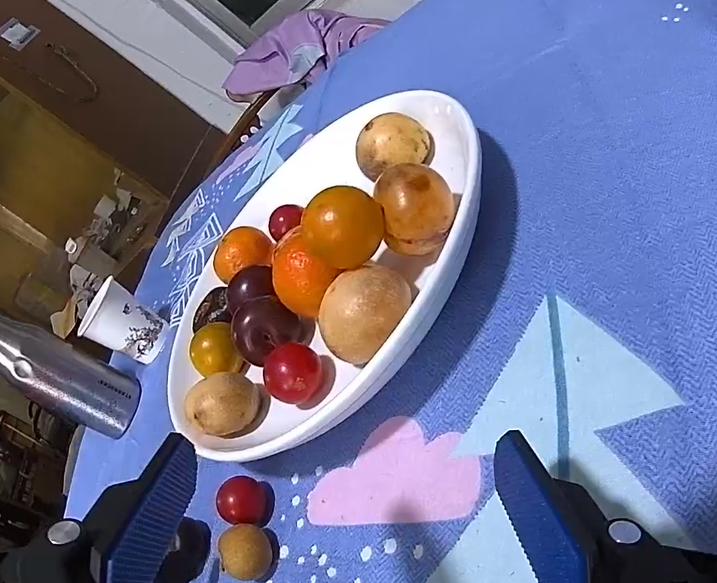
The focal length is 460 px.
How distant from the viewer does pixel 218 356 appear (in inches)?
10.82

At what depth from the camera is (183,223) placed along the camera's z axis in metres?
0.631

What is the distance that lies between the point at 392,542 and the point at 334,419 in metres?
0.055

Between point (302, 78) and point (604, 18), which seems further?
point (302, 78)

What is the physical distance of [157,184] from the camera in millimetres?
1188

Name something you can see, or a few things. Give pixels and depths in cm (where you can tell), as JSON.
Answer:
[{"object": "red cherry tomato", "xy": [241, 499], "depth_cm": 21.1}, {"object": "paper cup", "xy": [122, 318], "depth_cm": 42.0}, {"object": "white oval plate", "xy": [465, 156]}, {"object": "small tan fruit", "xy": [245, 550], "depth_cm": 18.8}, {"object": "steel bottle", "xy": [42, 363], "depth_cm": 36.3}]

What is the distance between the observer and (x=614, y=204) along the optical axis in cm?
17.4

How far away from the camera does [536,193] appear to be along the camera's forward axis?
0.683 ft

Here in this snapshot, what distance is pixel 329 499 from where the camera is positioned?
197mm

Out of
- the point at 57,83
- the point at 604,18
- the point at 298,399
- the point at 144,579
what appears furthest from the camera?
the point at 57,83

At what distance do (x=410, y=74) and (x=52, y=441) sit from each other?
2308mm

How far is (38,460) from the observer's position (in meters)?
2.768

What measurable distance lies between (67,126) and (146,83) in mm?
386

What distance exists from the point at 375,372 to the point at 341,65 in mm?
443

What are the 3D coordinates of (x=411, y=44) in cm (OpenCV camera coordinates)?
(5.3, -24.4, 40.8)

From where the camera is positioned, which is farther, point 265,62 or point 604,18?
point 265,62

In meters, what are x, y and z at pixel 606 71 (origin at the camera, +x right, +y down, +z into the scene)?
(0.140, -0.126, 0.214)

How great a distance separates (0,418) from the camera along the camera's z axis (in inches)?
124.27
